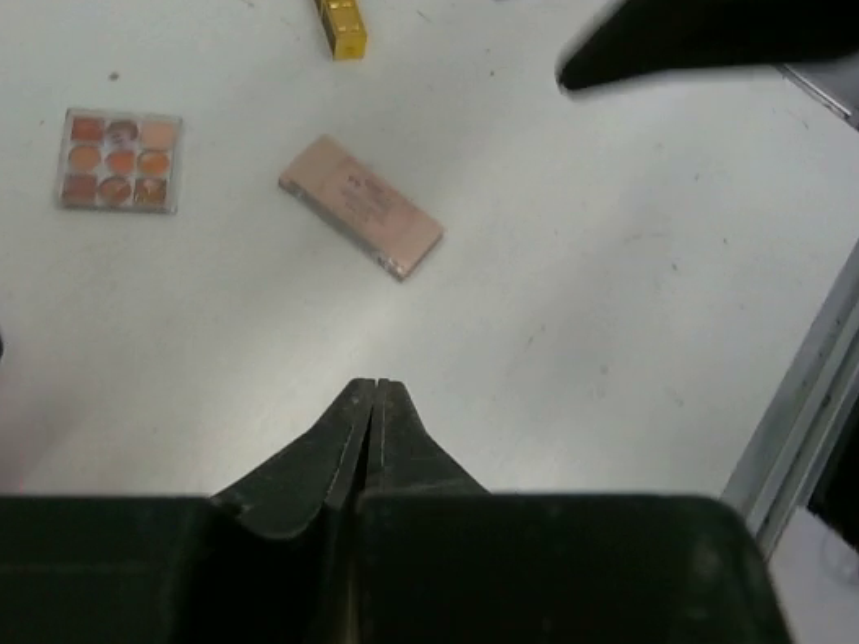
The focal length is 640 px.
remaining TCP advance to the rectangular pink palette seen at (361, 229) (centimetres): 22
fingertip plane to the yellow-black tube seen at (336, 7) (centimetres): 37
the square palette seen at (119, 158) depth (from camera) (centimetres): 40
left/right shift for the rectangular pink palette seen at (361, 229) (centimetres; use signs: + is right): -2
